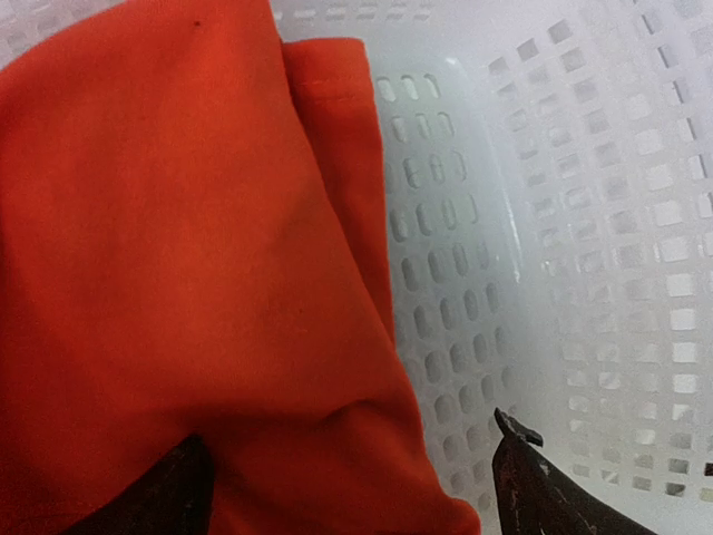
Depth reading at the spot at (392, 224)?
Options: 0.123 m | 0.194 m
0.123 m

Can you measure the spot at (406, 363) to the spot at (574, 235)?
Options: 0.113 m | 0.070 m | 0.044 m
0.070 m

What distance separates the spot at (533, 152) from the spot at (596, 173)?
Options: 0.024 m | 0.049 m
0.024 m

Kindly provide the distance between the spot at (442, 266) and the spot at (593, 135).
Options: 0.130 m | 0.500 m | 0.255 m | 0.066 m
0.066 m

